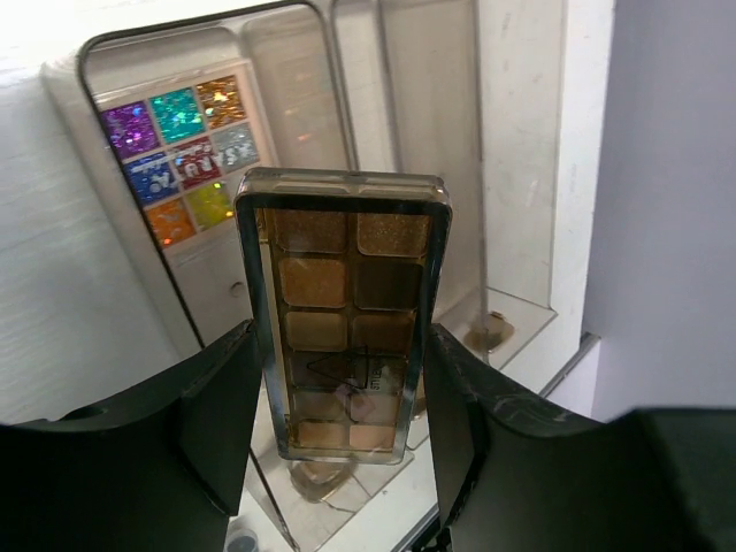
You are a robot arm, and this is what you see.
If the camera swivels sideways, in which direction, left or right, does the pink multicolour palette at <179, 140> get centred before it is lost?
left
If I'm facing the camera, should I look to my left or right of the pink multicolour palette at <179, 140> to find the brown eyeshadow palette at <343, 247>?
left
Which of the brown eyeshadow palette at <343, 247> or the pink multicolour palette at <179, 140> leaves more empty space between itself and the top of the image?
the brown eyeshadow palette
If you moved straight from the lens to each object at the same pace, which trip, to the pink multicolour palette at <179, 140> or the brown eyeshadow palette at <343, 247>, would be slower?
the pink multicolour palette
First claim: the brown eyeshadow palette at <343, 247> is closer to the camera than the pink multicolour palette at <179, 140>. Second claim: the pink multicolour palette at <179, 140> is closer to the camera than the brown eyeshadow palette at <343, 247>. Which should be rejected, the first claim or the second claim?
the second claim
